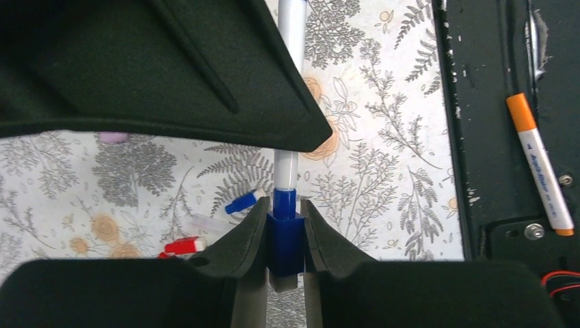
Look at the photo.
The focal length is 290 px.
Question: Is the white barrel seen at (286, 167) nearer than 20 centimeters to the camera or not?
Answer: yes

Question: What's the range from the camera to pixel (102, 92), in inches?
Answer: about 3.0 inches

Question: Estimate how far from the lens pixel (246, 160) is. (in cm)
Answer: about 27.7 centimeters

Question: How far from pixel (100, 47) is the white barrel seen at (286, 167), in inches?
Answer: about 2.6 inches

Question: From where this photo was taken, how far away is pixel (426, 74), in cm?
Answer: about 24.7 centimeters

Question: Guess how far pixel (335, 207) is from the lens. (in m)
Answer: about 0.276 meters

